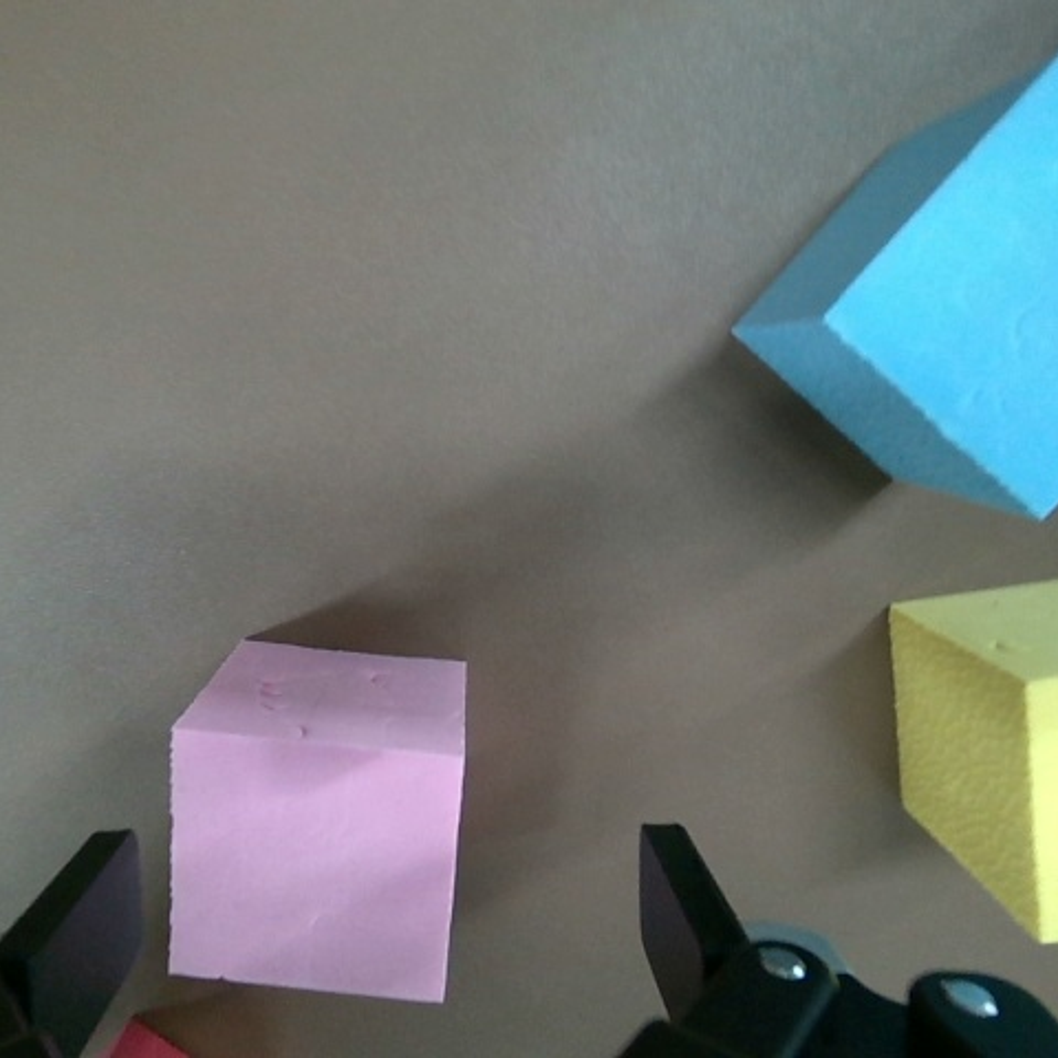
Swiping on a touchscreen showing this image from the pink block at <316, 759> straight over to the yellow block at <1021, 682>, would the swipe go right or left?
right

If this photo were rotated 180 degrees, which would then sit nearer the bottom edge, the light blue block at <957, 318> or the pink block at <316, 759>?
the light blue block

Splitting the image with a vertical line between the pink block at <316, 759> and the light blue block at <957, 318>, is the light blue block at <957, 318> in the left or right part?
right

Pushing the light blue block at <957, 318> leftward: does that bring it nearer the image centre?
yes

